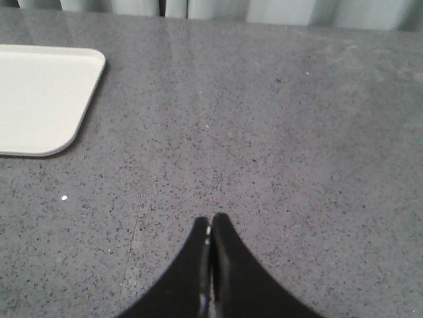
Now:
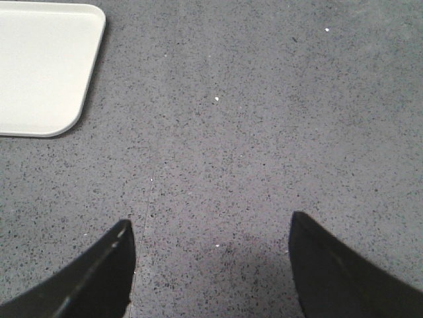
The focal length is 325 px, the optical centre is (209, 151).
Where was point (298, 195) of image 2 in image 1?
[287, 211]
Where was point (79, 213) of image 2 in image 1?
[66, 227]
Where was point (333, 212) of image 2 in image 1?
[323, 226]
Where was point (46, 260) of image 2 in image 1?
[28, 272]
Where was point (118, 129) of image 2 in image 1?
[111, 151]
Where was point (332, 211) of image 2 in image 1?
[322, 225]
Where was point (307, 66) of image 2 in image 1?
[291, 101]
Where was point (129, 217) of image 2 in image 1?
[117, 231]
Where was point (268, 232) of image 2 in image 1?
[258, 245]
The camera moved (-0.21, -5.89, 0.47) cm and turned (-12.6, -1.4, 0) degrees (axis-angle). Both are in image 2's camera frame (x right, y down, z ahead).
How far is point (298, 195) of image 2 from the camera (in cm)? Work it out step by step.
Same point in image 1: (287, 211)
Lens distortion: small
With the camera's turn undone = (287, 211) rotated by (12.6, 1.4, 0) degrees = (294, 139)
Parallax in y = 139 − 195 = -56 px
Pixels from centre = 139 − 151 = -12 px
Depth = (focal length × move down − pixels from centre × move ahead) ÷ parallax = (325 × (-5.89) − (-12) × 0.47) ÷ (-56) = (-1914.25 − (-5.64)) ÷ (-56) = -1908.61 ÷ (-56) = 34.1 cm
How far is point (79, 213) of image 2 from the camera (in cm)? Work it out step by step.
Same point in image 1: (66, 227)
Lens distortion: small
With the camera's turn undone = (66, 227) rotated by (12.6, 1.4, 0) degrees = (79, 154)
Parallax in y = 154 − 213 = -59 px
Pixels from centre = 154 − 151 = 3 px
Depth = (focal length × move down − pixels from centre × move ahead) ÷ parallax = (325 × (-5.89) − 3 × 0.47) ÷ (-59) = (-1914.25 − 1.41) ÷ (-59) = -1915.66 ÷ (-59) = 32.5 cm
